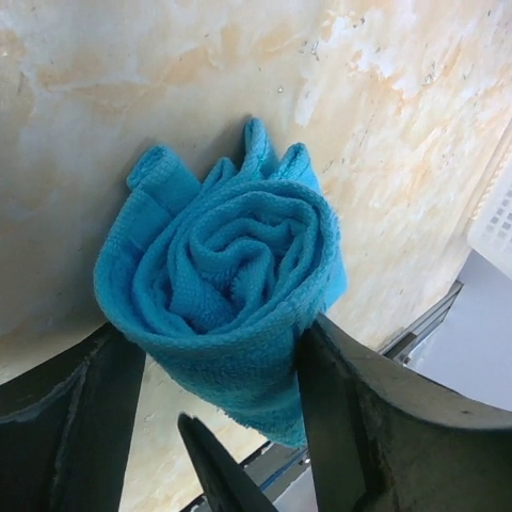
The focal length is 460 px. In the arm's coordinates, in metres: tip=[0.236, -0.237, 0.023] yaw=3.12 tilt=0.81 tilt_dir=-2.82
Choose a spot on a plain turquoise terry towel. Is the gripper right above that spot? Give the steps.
Plain turquoise terry towel: pixel (222, 274)
Going straight down, the gripper lands at: (215, 315)
Error right in the picture: about -0.007 m
Error up in the picture: about 0.026 m
Picture right, in the arm's axes = (cos(yaw), sin(yaw)) = (cos(3.12), sin(3.12)) = (-1.000, 0.022)
Picture up, in the arm's axes = (-sin(yaw), cos(yaw)) = (-0.022, -1.000)
Move = error right * picture right + error up * picture up = -0.007 * (-1.000, 0.022) + 0.026 * (-0.022, -1.000) = (0.006, -0.026) m
Target = tip + move = (0.236, -0.237) + (0.006, -0.026) = (0.242, -0.263) m
Length of the move = sqrt(0.006^2 + (-0.026)^2) = 0.027 m
Lined up (within 0.02 m)? 0.027 >= 0.02, so no
